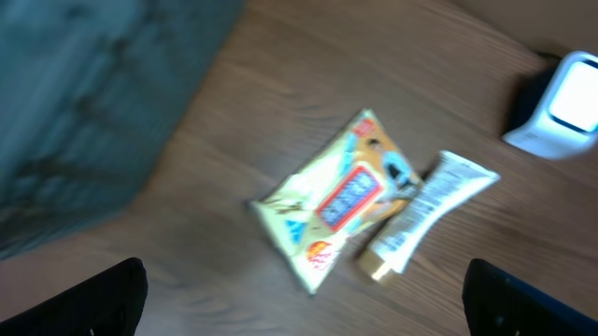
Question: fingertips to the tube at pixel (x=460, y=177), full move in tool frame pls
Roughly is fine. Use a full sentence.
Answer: The fingertips will meet the tube at pixel (x=460, y=177) after a gripper-frame move of 21 cm right, 11 cm down and 28 cm forward.

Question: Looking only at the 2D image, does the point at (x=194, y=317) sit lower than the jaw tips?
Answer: Yes.

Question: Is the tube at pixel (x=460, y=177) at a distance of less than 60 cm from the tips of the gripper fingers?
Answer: Yes

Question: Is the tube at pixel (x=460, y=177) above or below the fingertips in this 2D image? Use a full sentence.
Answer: In the 2D image, the tube at pixel (x=460, y=177) is above the fingertips.

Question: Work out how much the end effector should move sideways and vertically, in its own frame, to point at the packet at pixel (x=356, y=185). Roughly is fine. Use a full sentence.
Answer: To line the gripper up with the packet at pixel (x=356, y=185) in its own frame, it should move 7 cm right and 11 cm down.

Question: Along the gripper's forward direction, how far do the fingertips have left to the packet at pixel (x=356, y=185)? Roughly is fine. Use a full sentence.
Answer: The axial distance from the jaws to the packet at pixel (x=356, y=185) is 26 cm.

